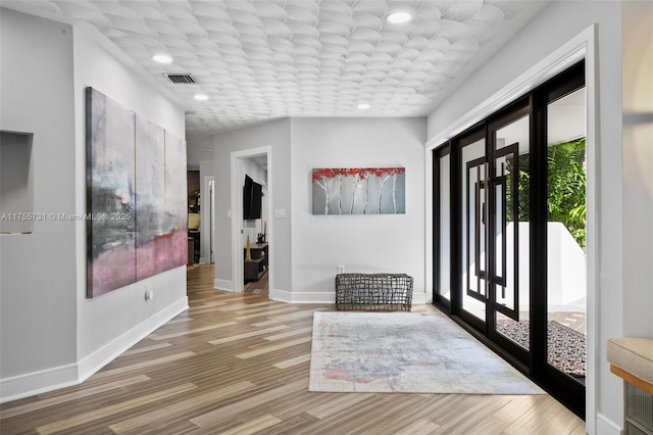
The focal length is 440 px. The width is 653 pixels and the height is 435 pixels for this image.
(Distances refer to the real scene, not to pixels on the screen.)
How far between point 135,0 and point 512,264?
3.42 meters

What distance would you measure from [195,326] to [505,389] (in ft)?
10.5

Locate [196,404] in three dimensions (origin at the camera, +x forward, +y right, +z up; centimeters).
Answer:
(279, -82, -118)

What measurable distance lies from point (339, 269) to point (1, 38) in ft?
14.5

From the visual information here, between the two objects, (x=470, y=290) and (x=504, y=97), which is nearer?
(x=504, y=97)

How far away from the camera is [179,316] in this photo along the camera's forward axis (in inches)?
209

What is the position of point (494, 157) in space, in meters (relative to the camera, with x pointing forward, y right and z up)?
(4.07, 1.54, 0.55)

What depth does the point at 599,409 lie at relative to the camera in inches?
91.0

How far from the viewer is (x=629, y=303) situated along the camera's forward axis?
2.13m

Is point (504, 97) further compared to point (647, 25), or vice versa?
point (504, 97)

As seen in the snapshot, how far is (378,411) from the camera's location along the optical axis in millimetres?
2705

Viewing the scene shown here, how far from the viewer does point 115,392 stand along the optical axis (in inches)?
118

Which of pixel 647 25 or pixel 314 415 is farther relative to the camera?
pixel 314 415

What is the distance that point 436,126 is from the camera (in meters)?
5.64

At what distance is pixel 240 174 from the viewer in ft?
23.3

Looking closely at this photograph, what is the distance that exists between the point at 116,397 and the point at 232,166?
180 inches

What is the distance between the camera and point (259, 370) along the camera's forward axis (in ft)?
11.2

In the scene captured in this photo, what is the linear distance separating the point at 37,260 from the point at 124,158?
1.23 metres

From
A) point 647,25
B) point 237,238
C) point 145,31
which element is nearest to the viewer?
point 647,25

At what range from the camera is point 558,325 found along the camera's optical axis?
3143 millimetres

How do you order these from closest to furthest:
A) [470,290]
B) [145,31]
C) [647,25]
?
[647,25] → [145,31] → [470,290]

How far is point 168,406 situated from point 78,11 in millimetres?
2674

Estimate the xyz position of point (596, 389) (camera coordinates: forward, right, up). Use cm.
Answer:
(231, 141, -90)
